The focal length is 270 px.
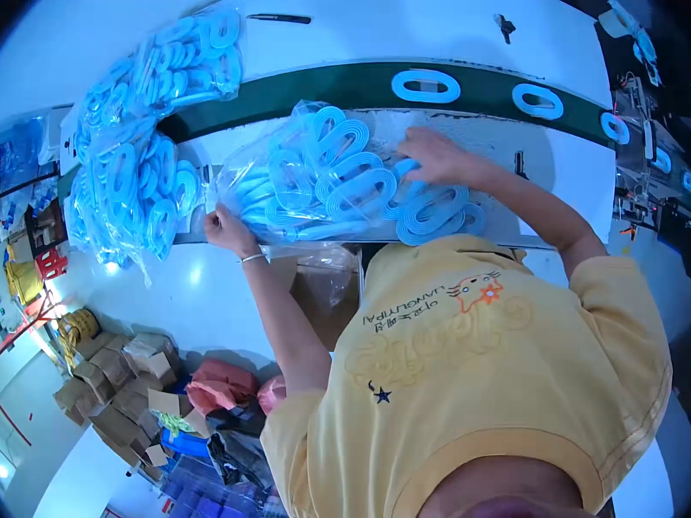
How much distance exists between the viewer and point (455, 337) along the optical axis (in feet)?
0.623

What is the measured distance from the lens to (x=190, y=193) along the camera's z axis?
1.553 ft

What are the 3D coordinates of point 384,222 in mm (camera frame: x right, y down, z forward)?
(64, -61, 437)

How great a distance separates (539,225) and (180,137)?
74.2cm

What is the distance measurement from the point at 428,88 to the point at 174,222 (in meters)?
0.569

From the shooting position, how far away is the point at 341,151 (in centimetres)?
40.6

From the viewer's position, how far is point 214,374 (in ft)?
5.958

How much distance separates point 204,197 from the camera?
0.499 meters

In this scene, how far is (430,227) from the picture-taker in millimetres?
424

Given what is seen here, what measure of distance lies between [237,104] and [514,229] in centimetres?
58.4

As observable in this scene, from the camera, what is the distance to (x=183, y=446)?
1.690 metres

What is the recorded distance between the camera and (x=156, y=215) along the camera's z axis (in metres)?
0.442

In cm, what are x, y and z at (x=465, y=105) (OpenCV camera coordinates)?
(24.6, -31.9, 44.4)

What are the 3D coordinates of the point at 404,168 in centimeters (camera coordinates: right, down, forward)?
(9.6, -14.8, 41.1)

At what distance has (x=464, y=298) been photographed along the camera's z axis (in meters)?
0.202
